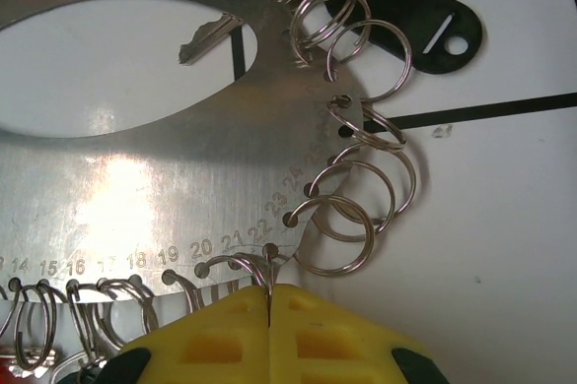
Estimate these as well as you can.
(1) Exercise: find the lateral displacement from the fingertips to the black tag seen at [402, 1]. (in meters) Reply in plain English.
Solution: The side offset from the fingertips to the black tag seen at [402, 1] works out to 0.040 m to the right.
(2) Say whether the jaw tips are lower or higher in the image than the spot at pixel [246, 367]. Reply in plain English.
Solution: In the image, the jaw tips appear higher than the spot at pixel [246, 367].
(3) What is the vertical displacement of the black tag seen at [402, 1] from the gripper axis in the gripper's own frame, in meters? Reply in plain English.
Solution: For the arm to point straight at the black tag seen at [402, 1], its up/down shift in the gripper's own frame is 0.065 m up.
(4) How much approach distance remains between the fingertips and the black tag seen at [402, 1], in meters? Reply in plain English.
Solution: To be level with the black tag seen at [402, 1], the gripper must still advance 0.059 m.
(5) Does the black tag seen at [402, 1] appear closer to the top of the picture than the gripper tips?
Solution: Yes.
